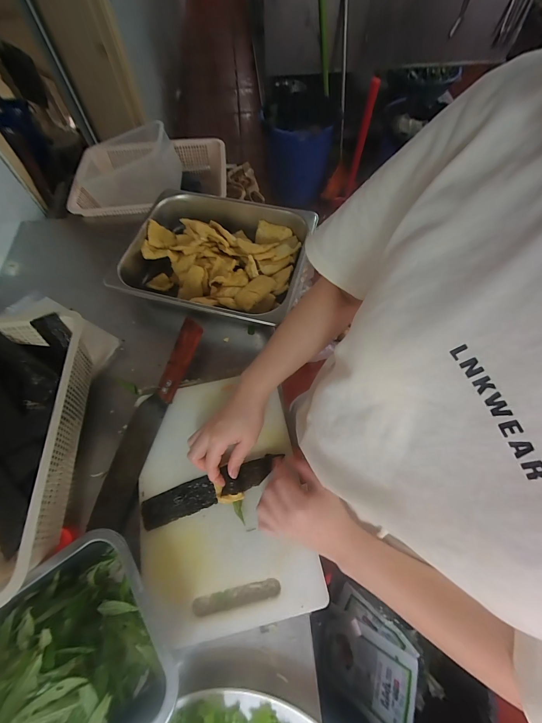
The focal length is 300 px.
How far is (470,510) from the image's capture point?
0.180 m

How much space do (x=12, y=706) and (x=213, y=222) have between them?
2.178ft

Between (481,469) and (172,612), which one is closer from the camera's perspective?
(481,469)

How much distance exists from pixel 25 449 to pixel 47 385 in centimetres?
9.3

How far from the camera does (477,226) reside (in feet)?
0.563

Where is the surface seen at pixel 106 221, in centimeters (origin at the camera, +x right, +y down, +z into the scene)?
(-35.5, -30.3, 65.0)

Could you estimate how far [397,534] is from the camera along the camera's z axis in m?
0.222

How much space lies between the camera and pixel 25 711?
0.912ft

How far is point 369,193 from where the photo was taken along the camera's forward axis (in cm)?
26.1

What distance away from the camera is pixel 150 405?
0.451 metres

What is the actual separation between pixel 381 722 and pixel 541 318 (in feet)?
3.269

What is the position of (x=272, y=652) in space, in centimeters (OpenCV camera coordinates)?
(0.2, 33.4, 34.6)

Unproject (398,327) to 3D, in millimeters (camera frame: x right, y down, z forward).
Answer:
(85, -22, 201)

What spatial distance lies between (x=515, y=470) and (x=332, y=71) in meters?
2.002

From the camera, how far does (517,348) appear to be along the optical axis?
158 millimetres

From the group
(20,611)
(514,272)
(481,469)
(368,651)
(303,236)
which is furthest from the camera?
(368,651)

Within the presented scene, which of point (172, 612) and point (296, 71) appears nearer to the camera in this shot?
point (172, 612)

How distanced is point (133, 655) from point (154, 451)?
0.216 m

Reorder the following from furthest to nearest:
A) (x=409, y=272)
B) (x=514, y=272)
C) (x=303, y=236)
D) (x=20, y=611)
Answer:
1. (x=303, y=236)
2. (x=20, y=611)
3. (x=409, y=272)
4. (x=514, y=272)

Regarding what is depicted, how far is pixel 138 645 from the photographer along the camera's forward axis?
327 mm

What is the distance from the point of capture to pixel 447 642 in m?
0.273

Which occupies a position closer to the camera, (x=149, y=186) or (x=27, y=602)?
(x=27, y=602)

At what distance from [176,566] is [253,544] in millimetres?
97
